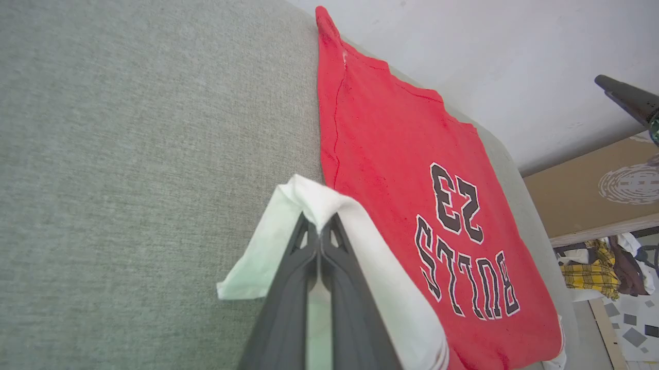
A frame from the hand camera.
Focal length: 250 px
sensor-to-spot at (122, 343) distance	100 mm
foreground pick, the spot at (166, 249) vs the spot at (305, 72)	The spot at (166, 249)
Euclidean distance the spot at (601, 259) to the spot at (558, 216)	441 mm
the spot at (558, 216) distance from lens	861 mm
